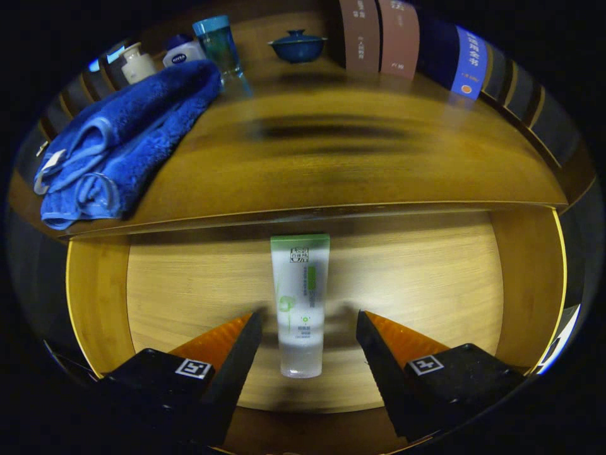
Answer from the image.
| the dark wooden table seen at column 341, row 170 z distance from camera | 0.090 m. |
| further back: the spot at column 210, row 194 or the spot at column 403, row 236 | The spot at column 403, row 236. |
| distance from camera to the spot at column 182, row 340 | 0.165 m. |
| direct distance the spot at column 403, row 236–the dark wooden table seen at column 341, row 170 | 0.127 m. |
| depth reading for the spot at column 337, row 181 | 0.088 m. |
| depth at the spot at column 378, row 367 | 0.077 m. |
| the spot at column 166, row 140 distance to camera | 0.099 m. |
